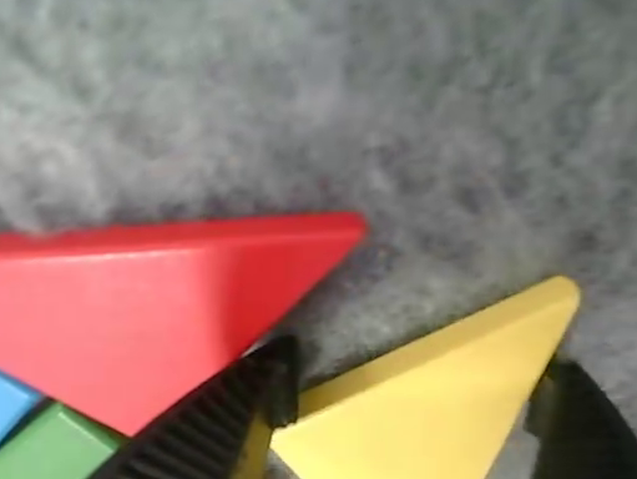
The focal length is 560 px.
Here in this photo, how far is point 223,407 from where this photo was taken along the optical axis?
98mm

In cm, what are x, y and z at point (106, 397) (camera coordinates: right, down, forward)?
(-4.3, 3.2, 11.4)

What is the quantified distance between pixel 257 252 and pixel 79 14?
4.6cm

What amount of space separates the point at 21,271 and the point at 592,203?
0.329 ft

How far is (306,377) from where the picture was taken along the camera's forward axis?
12.1cm

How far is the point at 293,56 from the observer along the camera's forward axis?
0.09 m

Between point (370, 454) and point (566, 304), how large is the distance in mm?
51

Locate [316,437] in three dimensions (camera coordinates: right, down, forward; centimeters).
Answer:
(-0.1, 4.1, 11.7)

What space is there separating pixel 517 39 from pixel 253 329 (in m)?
0.07

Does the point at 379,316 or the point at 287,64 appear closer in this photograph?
the point at 287,64

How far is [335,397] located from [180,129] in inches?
2.37

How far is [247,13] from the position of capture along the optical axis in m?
0.09

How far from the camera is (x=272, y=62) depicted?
0.294 ft

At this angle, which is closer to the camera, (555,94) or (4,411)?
(555,94)

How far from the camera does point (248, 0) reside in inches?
3.36

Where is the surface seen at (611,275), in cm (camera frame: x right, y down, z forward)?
(5.4, 0.7, 10.5)

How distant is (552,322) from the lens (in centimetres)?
10.2

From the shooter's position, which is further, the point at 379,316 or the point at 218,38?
the point at 379,316

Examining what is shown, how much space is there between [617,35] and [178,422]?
9.1cm

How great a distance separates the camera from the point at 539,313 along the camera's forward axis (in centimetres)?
10.1

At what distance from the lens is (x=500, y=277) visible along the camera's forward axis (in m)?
0.11
